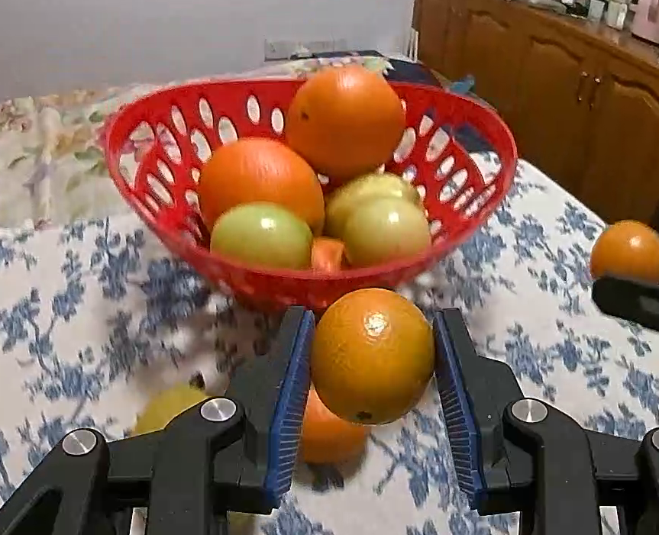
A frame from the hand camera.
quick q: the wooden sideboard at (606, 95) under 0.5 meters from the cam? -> No.
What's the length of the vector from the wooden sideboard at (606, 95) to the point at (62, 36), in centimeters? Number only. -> 207.3
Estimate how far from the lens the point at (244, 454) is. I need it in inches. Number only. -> 3.0
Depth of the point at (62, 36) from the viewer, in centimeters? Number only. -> 156.2
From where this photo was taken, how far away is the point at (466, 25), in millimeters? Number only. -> 1710
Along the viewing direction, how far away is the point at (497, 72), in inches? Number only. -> 64.5
